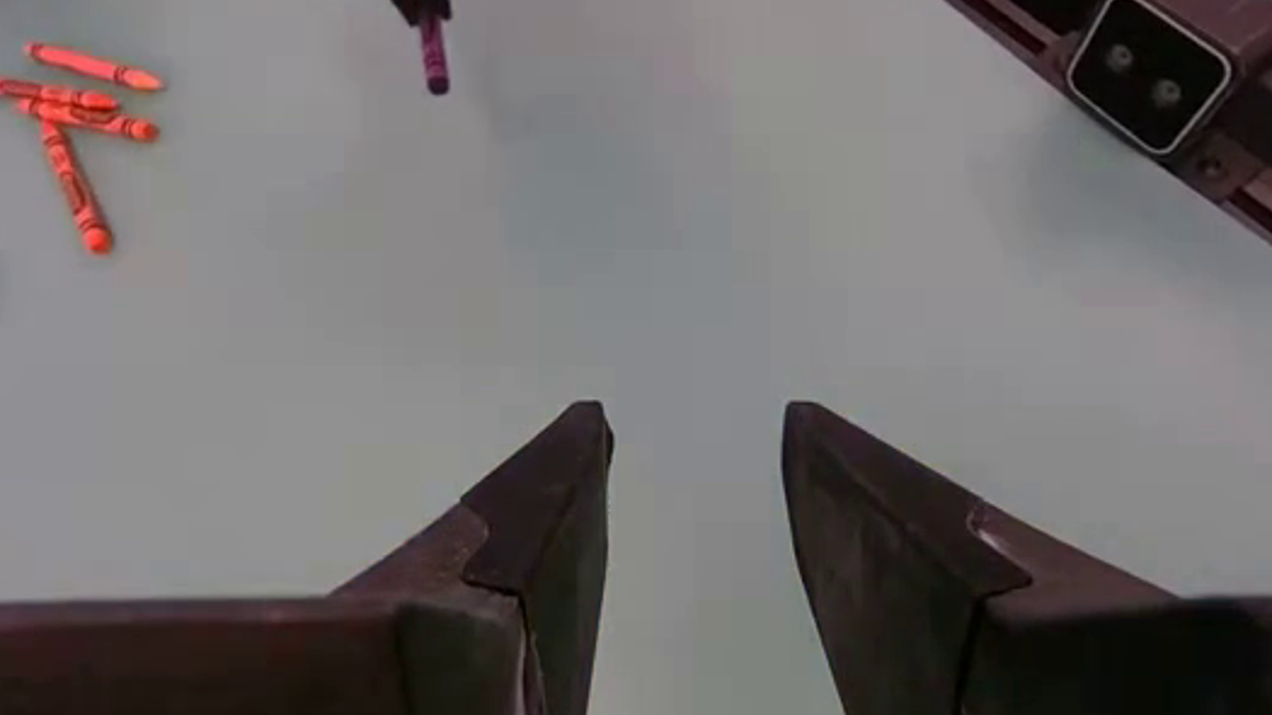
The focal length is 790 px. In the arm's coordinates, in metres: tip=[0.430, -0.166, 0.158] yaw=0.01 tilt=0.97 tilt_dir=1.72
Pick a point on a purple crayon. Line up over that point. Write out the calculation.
Purple crayon: pixel (434, 59)
Spot straight below the gripper: (764, 651)
Error right in the picture ≈ -0.102 m
Error up in the picture ≈ 0.209 m
Picture right, in the arm's axes = (cos(yaw), sin(yaw)) = (cos(0.01), sin(0.01)) = (1.000, 0.010)
Picture up, in the arm's axes = (-sin(yaw), cos(yaw)) = (-0.010, 1.000)
Move = error right × picture right + error up × picture up = -0.102 × (1.000, 0.010) + 0.209 × (-0.010, 1.000) = (-0.104, 0.208) m
Goal = tip + move = (0.430, -0.166) + (-0.104, 0.208) = (0.326, 0.042) m
Length of the move = √((-0.104)² + 0.208²) = 0.233 m
Lined up before moving (within 0.02 m)? 0.233 ≥ 0.02, so no
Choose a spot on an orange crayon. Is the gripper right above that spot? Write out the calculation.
Orange crayon: pixel (59, 56)
Spot straight below the gripper: (764, 651)
Error right in the picture ≈ -0.310 m
Error up in the picture ≈ 0.272 m
Picture right, in the arm's axes = (cos(yaw), sin(yaw)) = (cos(0.01), sin(0.01)) = (1.000, 0.010)
Picture up, in the arm's axes = (-sin(yaw), cos(yaw)) = (-0.010, 1.000)
Move = error right × picture right + error up × picture up = -0.310 × (1.000, 0.010) + 0.272 × (-0.010, 1.000) = (-0.313, 0.269) m
Goal = tip + move = (0.430, -0.166) + (-0.313, 0.269) = (0.117, 0.103) m
Length of the move = √((-0.313)² + 0.269²) = 0.413 m
Lined up (within 0.02 m)? 0.413 ≥ 0.02, so no
